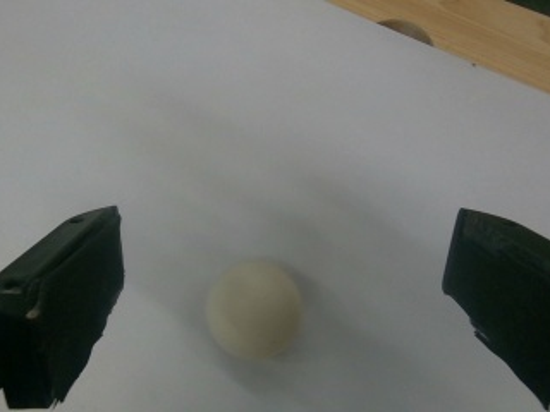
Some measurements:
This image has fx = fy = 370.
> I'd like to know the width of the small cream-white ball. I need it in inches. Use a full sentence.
Width-wise, the small cream-white ball comes in at 1.8 inches.
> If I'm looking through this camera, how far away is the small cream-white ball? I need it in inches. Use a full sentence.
The z-distance from the camera to the small cream-white ball is 6.8 inches.
